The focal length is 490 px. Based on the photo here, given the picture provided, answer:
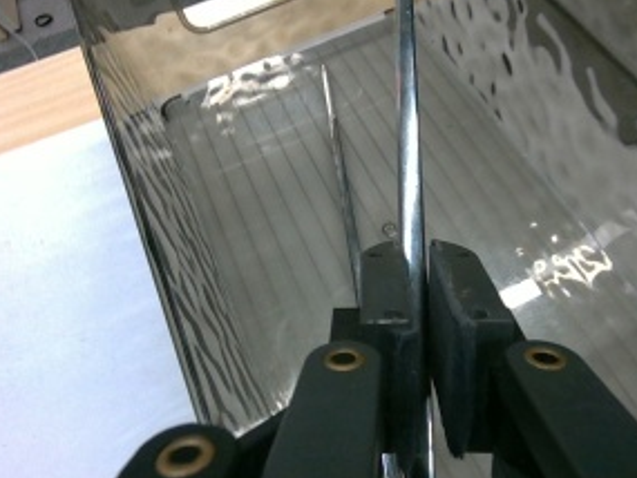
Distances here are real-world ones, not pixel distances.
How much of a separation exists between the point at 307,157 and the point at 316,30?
0.083m

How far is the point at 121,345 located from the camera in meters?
0.211

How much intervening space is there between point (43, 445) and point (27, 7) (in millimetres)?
1634

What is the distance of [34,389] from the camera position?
208mm

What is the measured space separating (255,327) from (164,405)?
45 millimetres

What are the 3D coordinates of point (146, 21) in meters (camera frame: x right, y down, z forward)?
(-0.079, -0.101, 0.237)

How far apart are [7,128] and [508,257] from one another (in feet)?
0.952

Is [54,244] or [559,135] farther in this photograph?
[54,244]

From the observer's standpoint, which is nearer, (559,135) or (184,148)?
(559,135)

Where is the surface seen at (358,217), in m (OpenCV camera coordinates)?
(0.018, -0.009, 0.216)

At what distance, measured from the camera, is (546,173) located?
204 millimetres

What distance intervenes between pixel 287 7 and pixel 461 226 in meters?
0.149

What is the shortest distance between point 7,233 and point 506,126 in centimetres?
24.2

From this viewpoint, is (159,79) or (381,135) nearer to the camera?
(381,135)

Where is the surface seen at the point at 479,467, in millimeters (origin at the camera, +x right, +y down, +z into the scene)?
(56, 79, 160)

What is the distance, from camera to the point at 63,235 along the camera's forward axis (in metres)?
0.243

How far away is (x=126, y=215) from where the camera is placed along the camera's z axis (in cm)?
24.2

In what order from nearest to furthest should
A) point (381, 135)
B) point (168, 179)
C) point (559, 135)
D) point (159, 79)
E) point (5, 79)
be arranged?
point (559, 135) → point (168, 179) → point (381, 135) → point (159, 79) → point (5, 79)

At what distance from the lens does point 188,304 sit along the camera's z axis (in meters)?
0.143

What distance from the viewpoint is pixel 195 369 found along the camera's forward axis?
0.102 metres

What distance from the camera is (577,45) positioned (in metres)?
0.154

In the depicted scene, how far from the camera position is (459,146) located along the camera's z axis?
22.4cm

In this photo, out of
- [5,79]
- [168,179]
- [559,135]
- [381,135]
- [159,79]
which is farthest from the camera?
[5,79]
